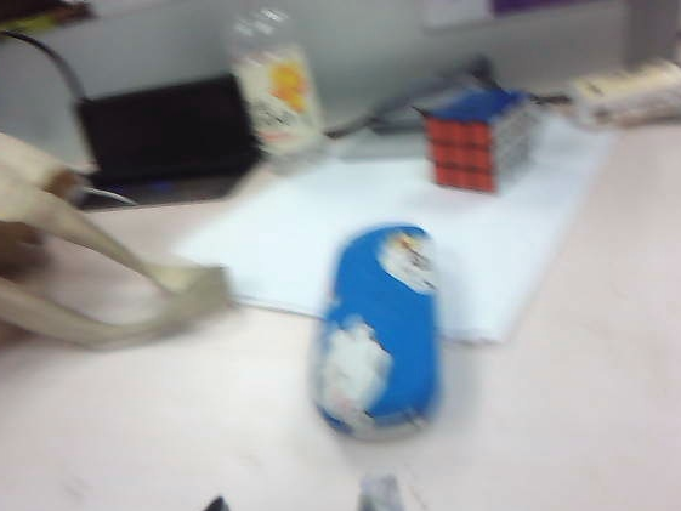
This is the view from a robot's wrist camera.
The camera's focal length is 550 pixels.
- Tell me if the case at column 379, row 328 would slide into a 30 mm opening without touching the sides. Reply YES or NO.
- NO.
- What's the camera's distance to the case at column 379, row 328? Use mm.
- Roughly 272 mm.
